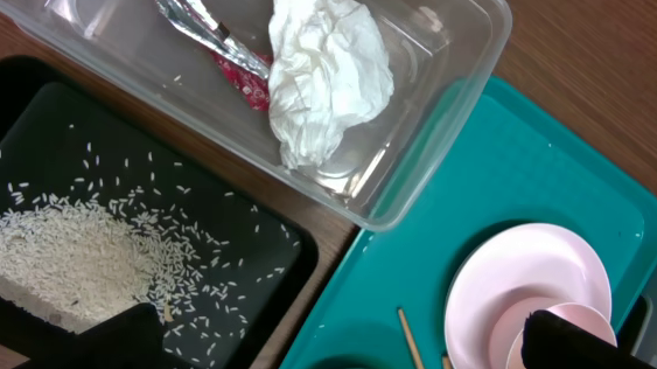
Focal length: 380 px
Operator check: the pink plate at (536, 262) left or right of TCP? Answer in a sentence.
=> To line up with the pink plate at (536, 262), the gripper must shift right.
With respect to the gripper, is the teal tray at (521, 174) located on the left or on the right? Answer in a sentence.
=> To reach the teal tray at (521, 174), the hand has to go right.
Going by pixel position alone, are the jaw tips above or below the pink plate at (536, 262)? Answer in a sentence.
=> The jaw tips appear below the pink plate at (536, 262) in the frame.
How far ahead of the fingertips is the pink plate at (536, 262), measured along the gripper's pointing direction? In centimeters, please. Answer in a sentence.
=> The fingertips would draw level with the pink plate at (536, 262) after a forward move of 24.5 cm.
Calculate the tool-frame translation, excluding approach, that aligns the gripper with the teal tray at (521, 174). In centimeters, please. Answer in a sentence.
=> The alignment correction needed for the teal tray at (521, 174) in gripper coordinates is 18.0 cm to the right and 8.2 cm down.
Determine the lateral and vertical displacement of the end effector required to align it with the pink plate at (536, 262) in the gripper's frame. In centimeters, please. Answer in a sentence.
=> Aligning the claw with the pink plate at (536, 262) in the gripper frame takes 19.6 cm to the right and 16.2 cm down.
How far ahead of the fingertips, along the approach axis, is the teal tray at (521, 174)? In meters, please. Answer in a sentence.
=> Only counting the approach direction, the teal tray at (521, 174) is forward of the fingertip plane by 0.284 m.
